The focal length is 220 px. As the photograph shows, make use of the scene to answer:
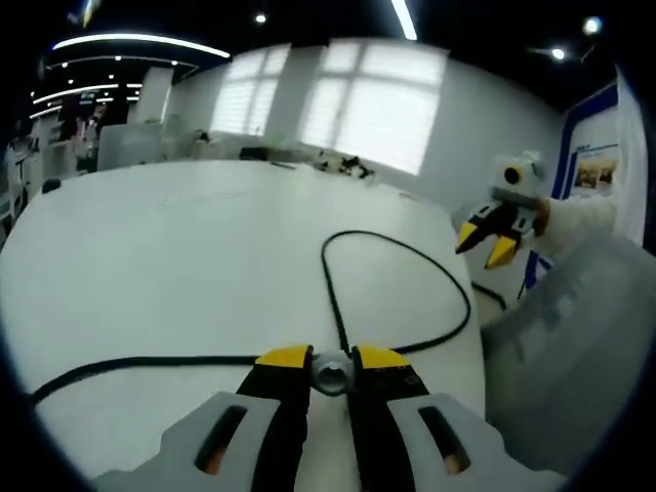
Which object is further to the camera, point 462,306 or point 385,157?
point 385,157

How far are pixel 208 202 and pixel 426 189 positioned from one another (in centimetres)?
228.3

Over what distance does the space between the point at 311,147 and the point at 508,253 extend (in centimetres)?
278.5

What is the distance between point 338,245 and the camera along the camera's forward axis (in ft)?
1.231

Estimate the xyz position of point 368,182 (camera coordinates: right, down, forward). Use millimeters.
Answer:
(287, -497, 1586)

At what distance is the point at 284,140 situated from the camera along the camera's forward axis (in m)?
2.716

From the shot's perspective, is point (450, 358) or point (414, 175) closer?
point (450, 358)

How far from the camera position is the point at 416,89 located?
72.61 inches

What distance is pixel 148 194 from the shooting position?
0.364m

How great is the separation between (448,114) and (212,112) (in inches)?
155.58

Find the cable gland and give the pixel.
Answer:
(331, 372)

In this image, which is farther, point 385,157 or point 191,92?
point 191,92

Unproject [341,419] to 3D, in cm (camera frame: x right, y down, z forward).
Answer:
(0.7, 11.6, 11.3)

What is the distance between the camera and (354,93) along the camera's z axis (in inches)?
84.85

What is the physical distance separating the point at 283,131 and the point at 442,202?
89.49 inches

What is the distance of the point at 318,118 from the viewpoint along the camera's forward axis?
2.432 metres

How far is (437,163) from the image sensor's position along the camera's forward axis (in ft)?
6.692

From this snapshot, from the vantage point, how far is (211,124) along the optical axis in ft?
10.456
